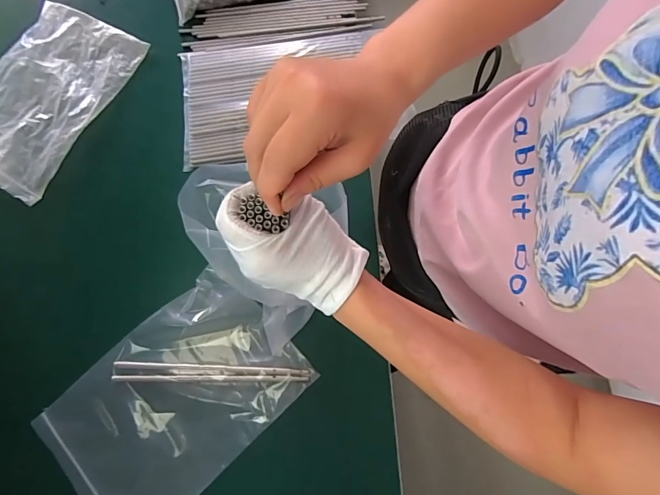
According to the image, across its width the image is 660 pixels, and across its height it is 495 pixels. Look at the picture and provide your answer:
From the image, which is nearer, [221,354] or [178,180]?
[221,354]

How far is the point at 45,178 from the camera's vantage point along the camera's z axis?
0.507 meters

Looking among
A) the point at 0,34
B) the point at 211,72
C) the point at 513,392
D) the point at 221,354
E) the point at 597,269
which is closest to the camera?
the point at 597,269

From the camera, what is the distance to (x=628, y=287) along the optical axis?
181 mm

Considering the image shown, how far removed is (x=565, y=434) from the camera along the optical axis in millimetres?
254

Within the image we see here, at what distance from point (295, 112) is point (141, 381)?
416 mm

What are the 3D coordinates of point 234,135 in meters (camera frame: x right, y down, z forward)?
(-0.132, -0.155, 0.515)

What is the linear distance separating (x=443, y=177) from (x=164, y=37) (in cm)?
47.2

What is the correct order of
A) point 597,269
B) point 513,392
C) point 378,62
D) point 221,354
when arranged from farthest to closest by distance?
1. point 221,354
2. point 513,392
3. point 378,62
4. point 597,269

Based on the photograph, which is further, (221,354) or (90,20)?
(90,20)

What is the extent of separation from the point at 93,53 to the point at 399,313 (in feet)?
1.949

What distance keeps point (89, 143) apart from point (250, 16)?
0.304 metres

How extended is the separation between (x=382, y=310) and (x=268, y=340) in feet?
0.787

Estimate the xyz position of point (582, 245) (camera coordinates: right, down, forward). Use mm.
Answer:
(126, -1, 203)

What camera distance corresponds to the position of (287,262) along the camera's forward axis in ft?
0.870

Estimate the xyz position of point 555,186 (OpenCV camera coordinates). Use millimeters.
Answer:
(126, -35, 225)

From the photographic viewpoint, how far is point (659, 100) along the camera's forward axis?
0.173 m

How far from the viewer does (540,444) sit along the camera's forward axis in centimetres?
25.7

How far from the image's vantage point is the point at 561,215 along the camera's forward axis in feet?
0.717

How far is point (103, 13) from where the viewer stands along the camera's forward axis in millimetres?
561

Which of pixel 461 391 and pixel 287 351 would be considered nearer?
pixel 461 391

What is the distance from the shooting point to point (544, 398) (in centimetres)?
26.7

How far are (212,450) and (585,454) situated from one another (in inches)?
14.58
